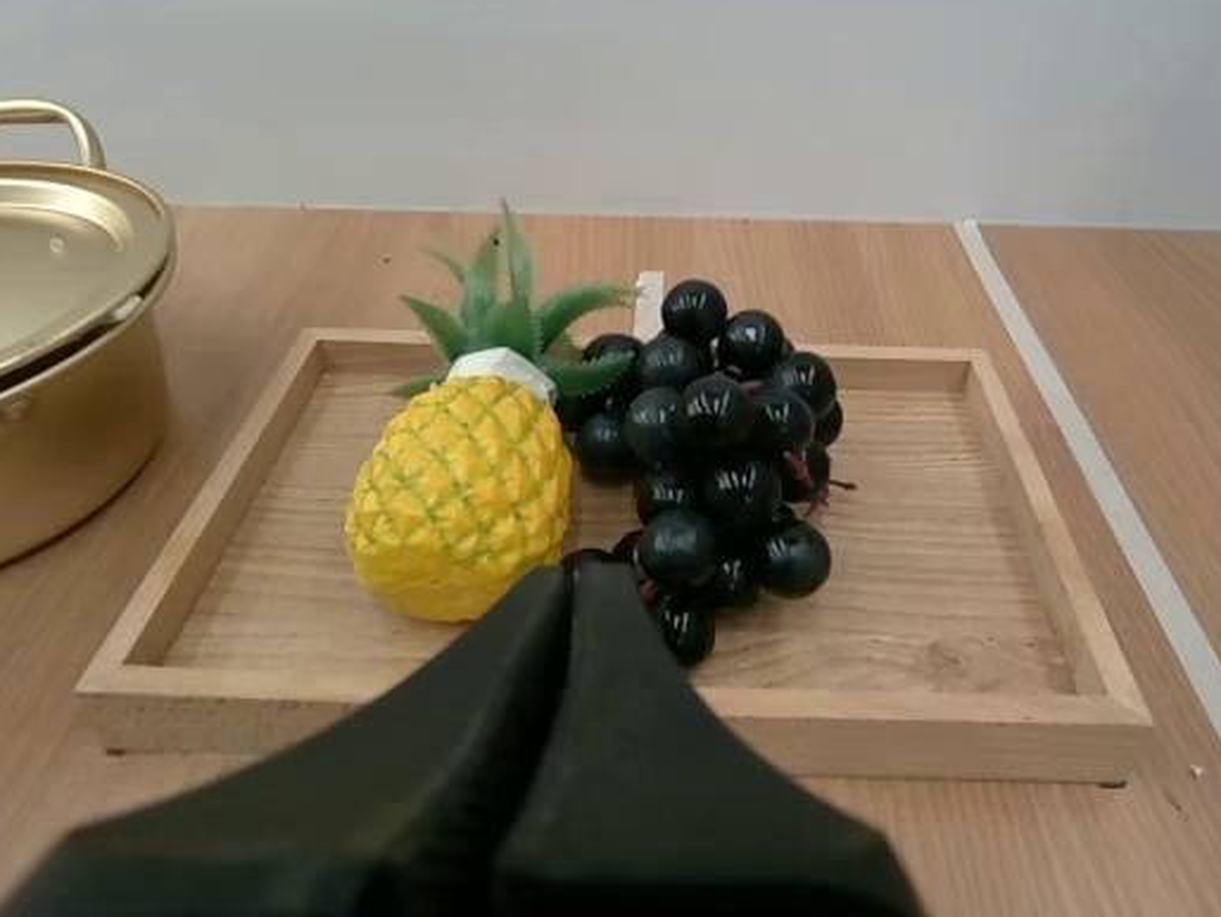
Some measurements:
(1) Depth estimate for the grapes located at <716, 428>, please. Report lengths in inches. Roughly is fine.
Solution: The depth of the grapes located at <716, 428> is 9 inches.
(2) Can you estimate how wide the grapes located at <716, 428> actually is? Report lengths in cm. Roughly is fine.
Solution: The grapes located at <716, 428> is roughly 2 centimetres across.
